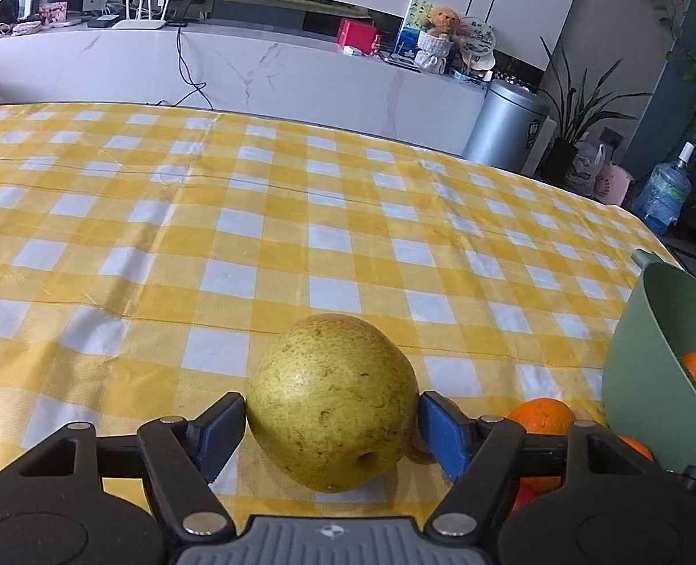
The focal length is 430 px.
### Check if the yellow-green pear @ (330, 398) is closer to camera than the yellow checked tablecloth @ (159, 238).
Yes

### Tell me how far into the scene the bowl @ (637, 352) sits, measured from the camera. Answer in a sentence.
In camera coordinates, the bowl @ (637, 352) has a depth of 18.6 cm.

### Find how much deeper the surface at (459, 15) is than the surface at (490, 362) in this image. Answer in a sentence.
Along the optical axis, the surface at (459, 15) is offset behind the surface at (490, 362) by 128.9 cm.

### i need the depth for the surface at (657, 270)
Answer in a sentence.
Looking through the camera, the surface at (657, 270) is about 23.9 cm away.

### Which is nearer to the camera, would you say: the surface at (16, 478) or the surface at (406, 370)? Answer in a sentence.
The surface at (16, 478) and the surface at (406, 370) differ in depth, and the closer of them is the surface at (16, 478).

